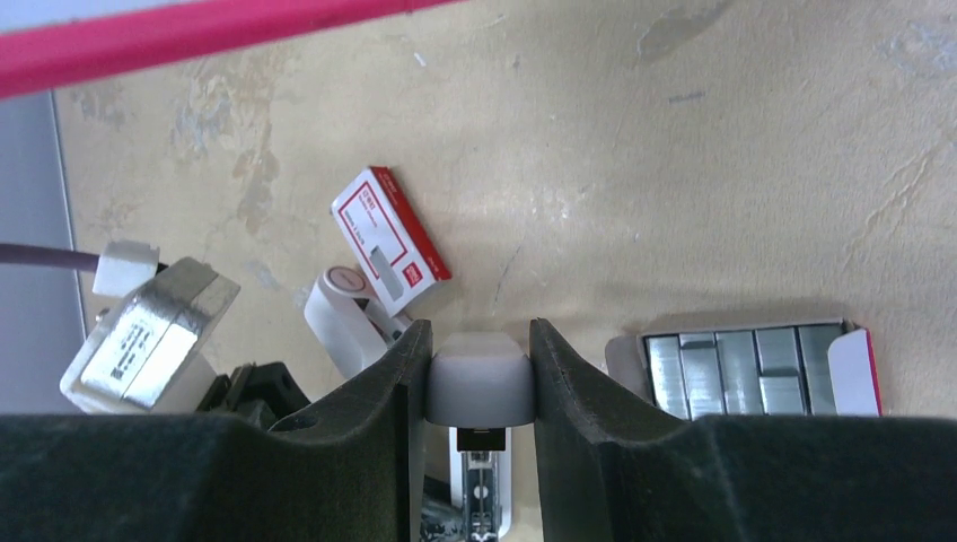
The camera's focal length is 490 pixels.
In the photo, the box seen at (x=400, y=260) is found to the left of the gripper.
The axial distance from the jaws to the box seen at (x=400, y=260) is 75 mm.
